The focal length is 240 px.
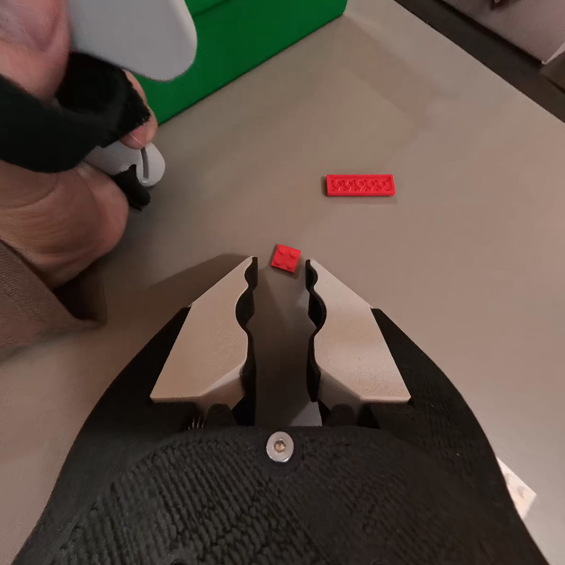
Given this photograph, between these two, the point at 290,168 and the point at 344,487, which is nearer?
the point at 344,487

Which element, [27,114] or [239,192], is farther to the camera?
[239,192]

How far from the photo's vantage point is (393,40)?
0.224 metres

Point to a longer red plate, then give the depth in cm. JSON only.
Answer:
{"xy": [360, 185], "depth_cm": 17.2}

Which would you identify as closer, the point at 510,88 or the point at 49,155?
the point at 49,155

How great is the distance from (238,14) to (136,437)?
254 millimetres

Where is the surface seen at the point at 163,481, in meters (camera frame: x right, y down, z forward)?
(-0.023, 0.038, 0.045)

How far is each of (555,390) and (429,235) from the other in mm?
111

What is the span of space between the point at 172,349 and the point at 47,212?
0.226 ft

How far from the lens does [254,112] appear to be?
197mm

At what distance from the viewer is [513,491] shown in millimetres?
119

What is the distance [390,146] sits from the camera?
0.187 metres

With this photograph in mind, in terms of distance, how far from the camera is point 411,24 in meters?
0.231

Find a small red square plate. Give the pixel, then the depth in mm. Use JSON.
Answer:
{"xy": [286, 257], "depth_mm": 155}

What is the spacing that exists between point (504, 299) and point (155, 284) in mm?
223

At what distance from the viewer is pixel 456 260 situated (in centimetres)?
15.8

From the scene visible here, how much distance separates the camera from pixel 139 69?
69 millimetres

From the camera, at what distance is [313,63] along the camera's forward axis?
215 mm

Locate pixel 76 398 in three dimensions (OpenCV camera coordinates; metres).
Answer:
(-0.115, 0.065, 0.132)
